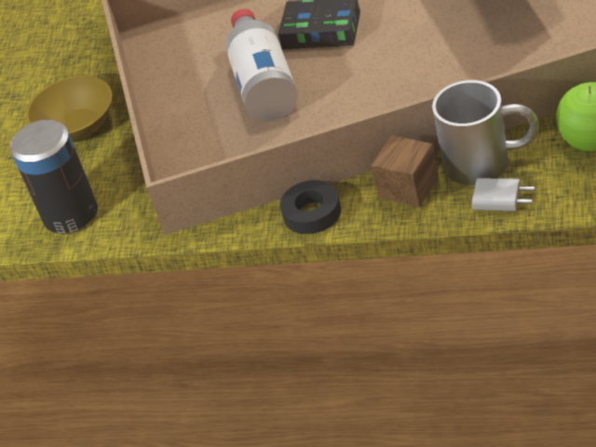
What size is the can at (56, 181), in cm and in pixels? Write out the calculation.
Physical size ≈ 13.2 cm
Opposite edges: (31, 123), (78, 229)
Apparent size = √((78 − 31)² + (229 − 123)²) = 116 px
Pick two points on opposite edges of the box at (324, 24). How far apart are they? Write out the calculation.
Physical size ≈ 9.6 cm
Opposite edges: (280, 24), (358, 24)
Apparent size = 358 − 280 = 78 px
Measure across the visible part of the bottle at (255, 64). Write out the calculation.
Physical size ≈ 6.1 cm
Opposite edges: (234, 73), (283, 55)
Apparent size = √((283 − 234)² + (73 − 55)²) = 52 px
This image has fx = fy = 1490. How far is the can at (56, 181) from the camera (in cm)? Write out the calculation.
Depth = focal length × physical size / apparent size = 1490 × 13.2 / 116 = 169.6 cm
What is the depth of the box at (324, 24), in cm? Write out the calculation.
Depth = focal length × physical size / apparent size = 1490 × 9.6 / 78 = 183.4 cm
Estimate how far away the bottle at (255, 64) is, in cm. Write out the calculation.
Depth = focal length × physical size / apparent size = 1490 × 6.1 / 52 = 174.8 cm
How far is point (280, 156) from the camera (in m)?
1.619
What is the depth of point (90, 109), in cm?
183.4
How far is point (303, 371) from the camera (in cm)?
253.8
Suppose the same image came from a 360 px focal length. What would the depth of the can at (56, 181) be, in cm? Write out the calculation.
Depth = focal length × physical size / apparent size = 360 × 13.2 / 116 = 41.0 cm
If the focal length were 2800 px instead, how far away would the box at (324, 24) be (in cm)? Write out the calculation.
Depth = focal length × physical size / apparent size = 2800 × 9.6 / 78 = 344.6 cm
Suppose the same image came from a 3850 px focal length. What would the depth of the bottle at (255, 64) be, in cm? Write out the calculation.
Depth = focal length × physical size / apparent size = 3850 × 6.1 / 52 = 451.6 cm
